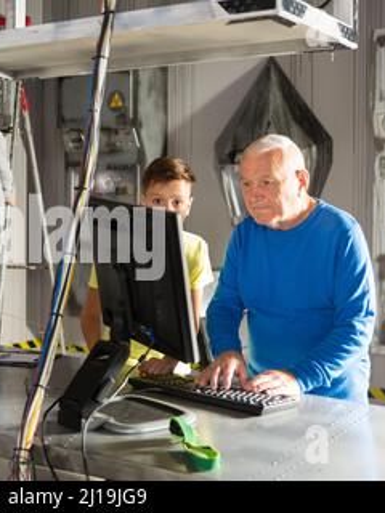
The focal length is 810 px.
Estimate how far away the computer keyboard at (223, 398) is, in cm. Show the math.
Edges: (133, 378), (285, 408)
Actual span ≈ 33.7 cm
Span in pixels = √((285 − 133)² + (408 − 378)²) = 155 px
Distance from the camera = focal length × actual span / span in pixels = 810 × 33.7 / 155 = 176.1 cm
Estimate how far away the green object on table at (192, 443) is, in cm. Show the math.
Edges: (169, 419), (217, 468)
Actual span ≈ 11.4 cm
Span in pixels = √((217 − 169)² + (468 − 419)²) = 69 px
Distance from the camera = focal length × actual span / span in pixels = 810 × 11.4 / 69 = 133.8 cm
